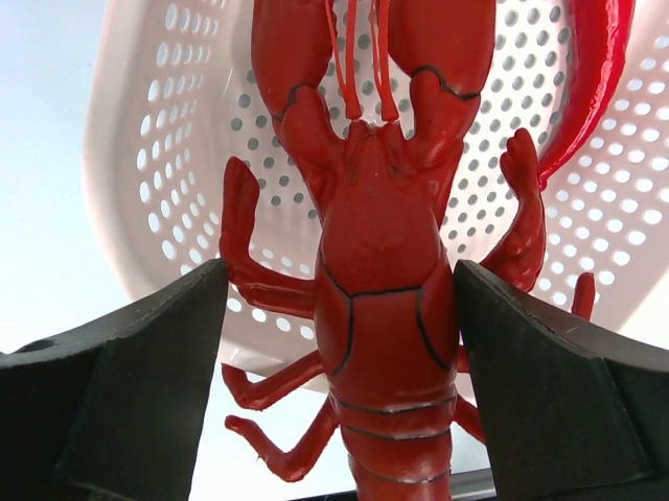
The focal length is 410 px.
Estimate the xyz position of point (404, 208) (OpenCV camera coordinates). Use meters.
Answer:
(0.021, -0.014, 0.133)

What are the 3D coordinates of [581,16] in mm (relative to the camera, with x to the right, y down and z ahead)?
(121, -117, 202)

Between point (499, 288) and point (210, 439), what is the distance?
0.253 metres

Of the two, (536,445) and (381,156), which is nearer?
(536,445)

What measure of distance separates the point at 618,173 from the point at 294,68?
18.0cm

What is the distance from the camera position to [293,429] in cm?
30.0

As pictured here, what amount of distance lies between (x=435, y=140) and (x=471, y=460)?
32.5 cm

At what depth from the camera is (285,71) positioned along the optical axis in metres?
0.142

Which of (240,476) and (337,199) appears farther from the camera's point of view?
(240,476)

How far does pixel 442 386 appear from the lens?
13.3cm

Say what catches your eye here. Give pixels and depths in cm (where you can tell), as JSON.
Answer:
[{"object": "red toy lobster", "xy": [382, 261], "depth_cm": 12.9}, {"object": "white basket", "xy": [157, 157]}]

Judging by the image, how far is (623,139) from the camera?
0.708 ft

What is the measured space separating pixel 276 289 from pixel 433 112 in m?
0.081

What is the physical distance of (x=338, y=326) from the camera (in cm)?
13.2

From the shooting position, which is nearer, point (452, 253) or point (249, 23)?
point (249, 23)

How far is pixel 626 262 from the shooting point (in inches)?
7.87

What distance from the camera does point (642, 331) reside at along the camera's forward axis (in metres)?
0.332

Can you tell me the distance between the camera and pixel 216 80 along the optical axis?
0.641ft
